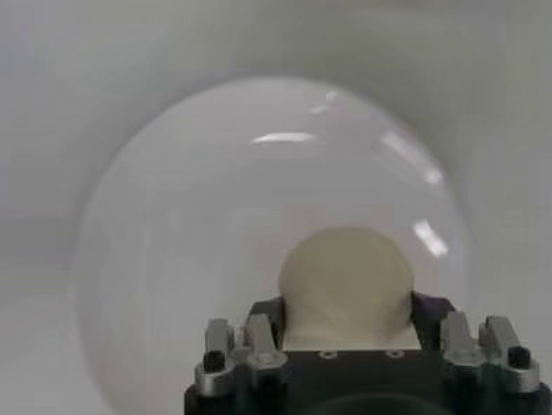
Between the point at (514, 38) and the point at (25, 110), the object deeper in the scene is the point at (514, 38).
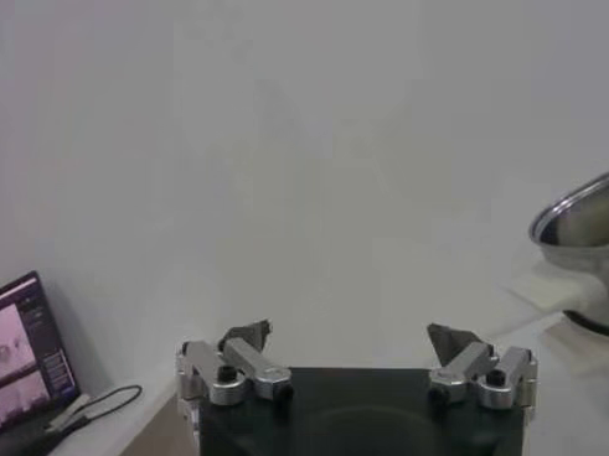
Between the point at (247, 268) and the point at (552, 286), the object deeper in the scene is the point at (247, 268).
